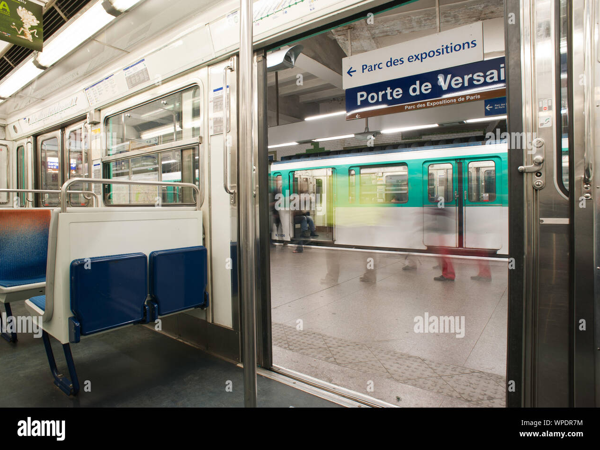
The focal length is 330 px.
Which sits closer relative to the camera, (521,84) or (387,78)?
(521,84)

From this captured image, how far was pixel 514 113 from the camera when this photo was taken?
1520mm

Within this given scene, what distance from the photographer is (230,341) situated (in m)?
2.68

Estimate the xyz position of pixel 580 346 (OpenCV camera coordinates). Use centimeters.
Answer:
(120, 52, 139)

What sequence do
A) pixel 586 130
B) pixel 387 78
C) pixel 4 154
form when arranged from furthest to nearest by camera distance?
pixel 4 154, pixel 387 78, pixel 586 130

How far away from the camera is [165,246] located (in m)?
2.56

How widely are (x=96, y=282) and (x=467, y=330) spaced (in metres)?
3.30

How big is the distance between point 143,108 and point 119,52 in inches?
25.6

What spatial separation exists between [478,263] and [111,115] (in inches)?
264

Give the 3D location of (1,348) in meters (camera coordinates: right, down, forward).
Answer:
(-2.67, 1.10, 2.93)

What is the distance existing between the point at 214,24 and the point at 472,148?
18.7 ft

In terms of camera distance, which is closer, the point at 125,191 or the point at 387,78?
the point at 387,78

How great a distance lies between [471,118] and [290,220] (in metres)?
5.20

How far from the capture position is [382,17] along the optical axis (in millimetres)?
5366

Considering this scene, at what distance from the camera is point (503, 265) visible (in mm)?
6289

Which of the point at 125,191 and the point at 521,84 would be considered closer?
the point at 521,84

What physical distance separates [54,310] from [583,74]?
302 centimetres

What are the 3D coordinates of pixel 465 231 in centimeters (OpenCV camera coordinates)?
(341, 14, 675)

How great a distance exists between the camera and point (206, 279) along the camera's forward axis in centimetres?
271

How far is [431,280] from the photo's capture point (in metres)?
5.37

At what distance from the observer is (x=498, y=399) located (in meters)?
2.11

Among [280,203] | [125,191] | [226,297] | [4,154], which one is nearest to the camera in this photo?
[226,297]

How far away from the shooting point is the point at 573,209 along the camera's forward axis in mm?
1396
